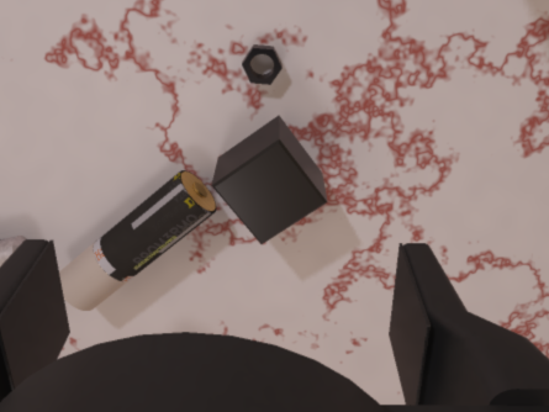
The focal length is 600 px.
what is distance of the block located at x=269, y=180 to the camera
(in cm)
Around 21.1cm.
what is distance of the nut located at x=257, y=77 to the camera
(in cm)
Around 21.9cm.
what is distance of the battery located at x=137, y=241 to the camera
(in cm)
Around 23.2cm.
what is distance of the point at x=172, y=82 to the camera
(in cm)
Around 22.6cm.
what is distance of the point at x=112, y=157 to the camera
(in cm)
Around 23.9cm.
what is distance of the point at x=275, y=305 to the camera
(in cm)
Around 27.0cm.
